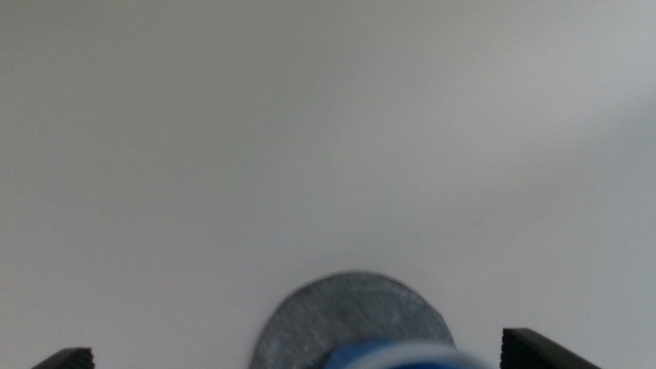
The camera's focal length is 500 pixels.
Depth estimate for pixel (x=612, y=216), please. Use cm. Tell me briefly.
Close to 20.8 centimetres.

how far is it pixel (x=246, y=107) to pixel (x=224, y=342)
Use cm. Tell me briefly.
Looks like 9.2 centimetres.

Report the depth value at pixel (x=464, y=22). Use cm. Answer in a sentence.
Pixel (x=464, y=22) sits about 20.7 centimetres away.

Report the point-to-point distance between pixel (x=481, y=105) and pixel (x=464, y=22). Use cm. Tell me briefly.
3.4 centimetres

What is the depth value of pixel (x=298, y=12) (cm)? Answer in a sentence.
It's 20.2 centimetres away.

